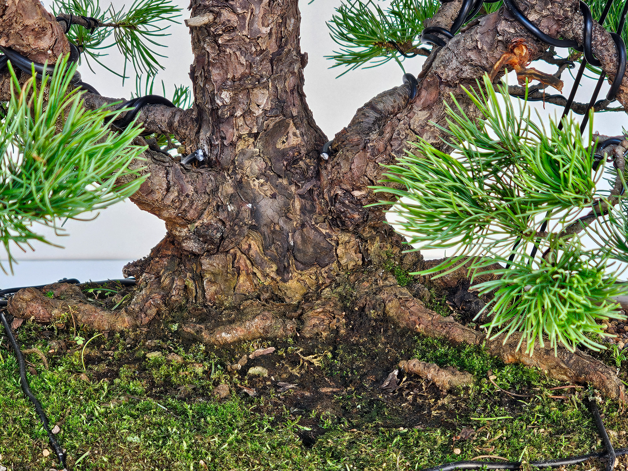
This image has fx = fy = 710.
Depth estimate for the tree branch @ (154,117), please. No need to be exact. approx. 36 centimetres
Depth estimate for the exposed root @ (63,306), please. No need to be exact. approx. 34 centimetres
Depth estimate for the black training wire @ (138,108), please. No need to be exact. approx. 33 centimetres
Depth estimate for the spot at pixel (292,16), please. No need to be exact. approx. 34 centimetres
